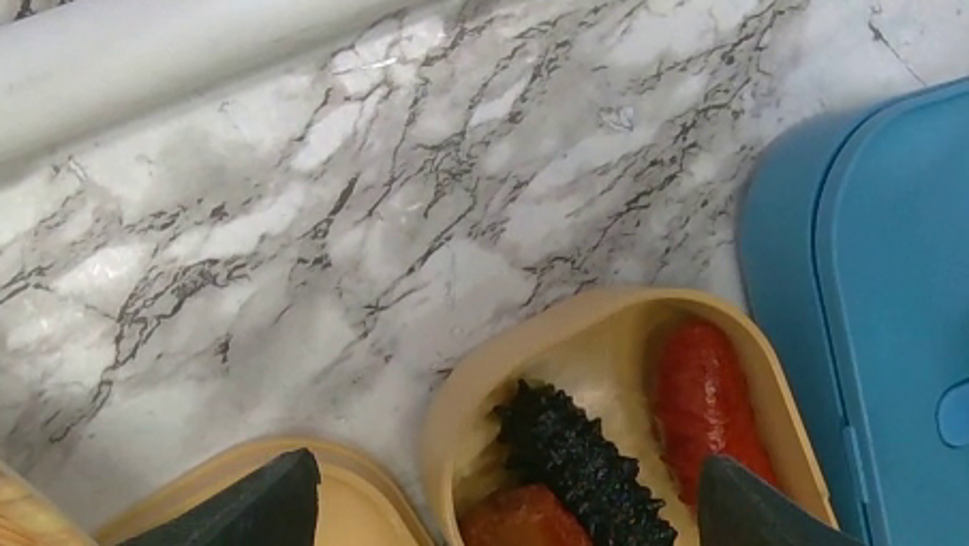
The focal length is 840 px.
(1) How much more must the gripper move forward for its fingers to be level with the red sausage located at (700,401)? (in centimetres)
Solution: The red sausage located at (700,401): 6.5 cm.
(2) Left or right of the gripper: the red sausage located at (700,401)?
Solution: Right.
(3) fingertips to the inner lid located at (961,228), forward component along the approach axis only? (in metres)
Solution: Around 0.104 m to go.
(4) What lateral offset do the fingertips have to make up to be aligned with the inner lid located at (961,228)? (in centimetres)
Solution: For the inner lid located at (961,228): 12.7 cm right.
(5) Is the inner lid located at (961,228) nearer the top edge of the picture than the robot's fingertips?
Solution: Yes.
